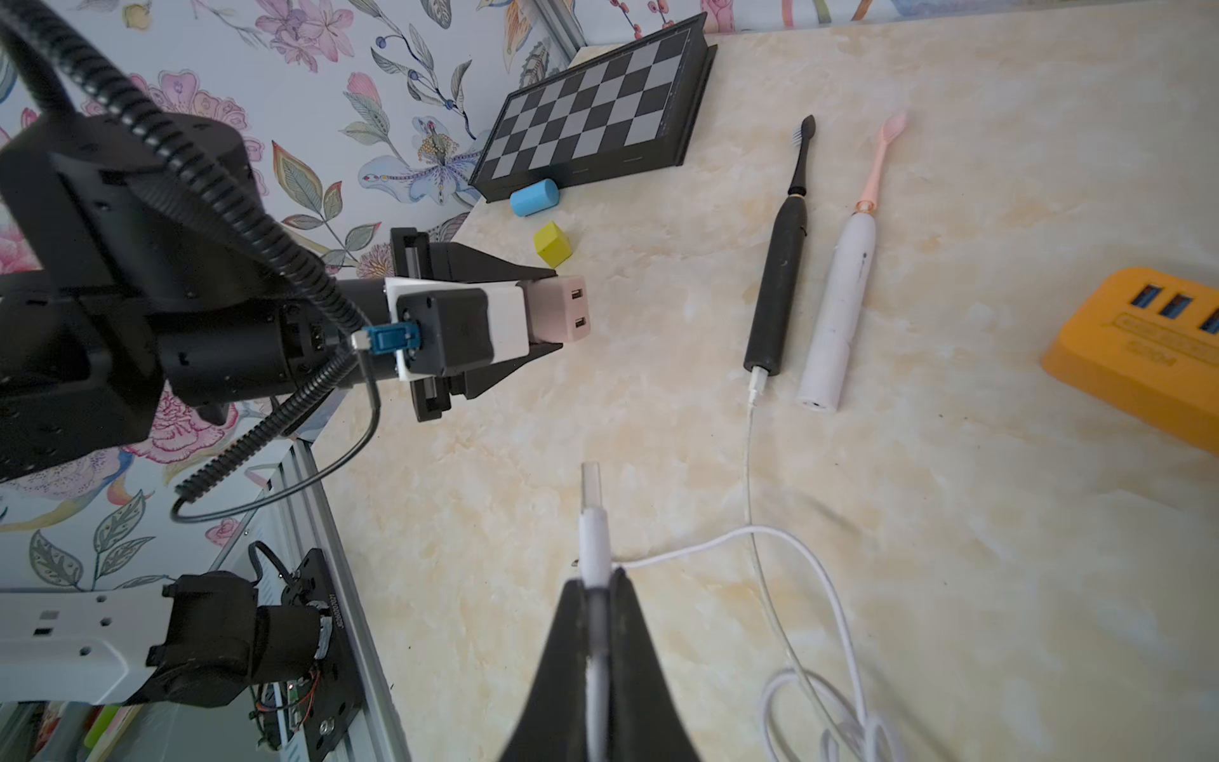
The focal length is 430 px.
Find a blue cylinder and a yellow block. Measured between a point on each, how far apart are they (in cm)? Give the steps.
Blue cylinder: at (531, 199), depth ≈ 52.2 cm
Yellow block: at (552, 244), depth ≈ 46.1 cm
Difference in the image plane ≈ 7.5 cm
Depth difference = 52.2 - 46.1 = 6.1 cm
Distance = sqrt(difference in the image plane^2 + depth difference^2) = sqrt(7.5^2 + 6.1^2) = 9.7 cm
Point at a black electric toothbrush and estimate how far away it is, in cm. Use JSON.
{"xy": [776, 292], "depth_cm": 30.5}
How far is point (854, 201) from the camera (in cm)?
32.3
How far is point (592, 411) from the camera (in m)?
0.380
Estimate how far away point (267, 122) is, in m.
0.519
